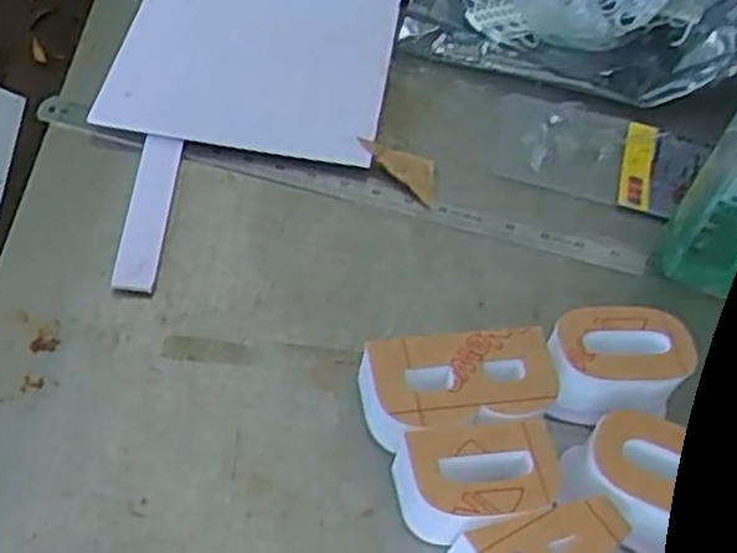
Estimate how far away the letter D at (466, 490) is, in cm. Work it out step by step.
Opposite edges: (392, 479), (560, 479)
Physical size ≈ 9.5 cm
Size in pixels = 560 − 392 = 168 px
Focal length ≈ 870 px
Depth = focal length × physical size ÷ size in pixels = 870 × 9.5 ÷ 168 = 49.2 cm
